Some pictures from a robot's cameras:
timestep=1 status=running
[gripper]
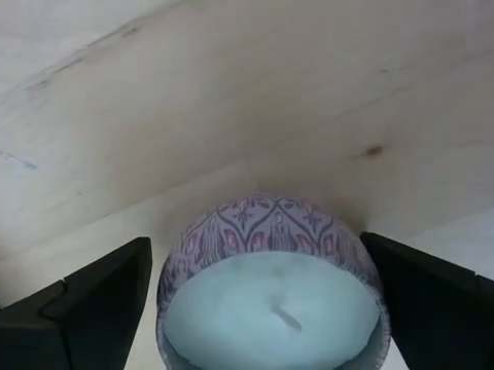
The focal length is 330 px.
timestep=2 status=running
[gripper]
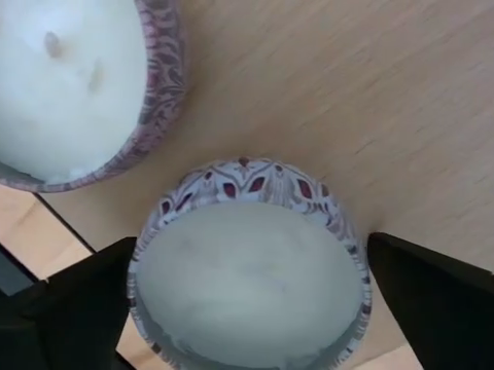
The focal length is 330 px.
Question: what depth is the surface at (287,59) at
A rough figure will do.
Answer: 10 cm

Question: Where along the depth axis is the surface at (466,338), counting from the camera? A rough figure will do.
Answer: 7 cm

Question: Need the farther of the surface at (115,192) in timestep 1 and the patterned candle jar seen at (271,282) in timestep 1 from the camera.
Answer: the surface at (115,192) in timestep 1

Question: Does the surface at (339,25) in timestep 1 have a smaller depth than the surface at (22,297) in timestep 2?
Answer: no

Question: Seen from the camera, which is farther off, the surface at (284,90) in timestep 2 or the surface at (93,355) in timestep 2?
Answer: the surface at (284,90) in timestep 2

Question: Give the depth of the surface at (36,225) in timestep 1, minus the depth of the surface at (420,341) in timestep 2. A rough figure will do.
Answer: 3 cm

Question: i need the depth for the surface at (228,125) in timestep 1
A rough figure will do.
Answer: 10 cm

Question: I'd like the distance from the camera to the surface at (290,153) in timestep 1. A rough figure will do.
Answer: 10 cm

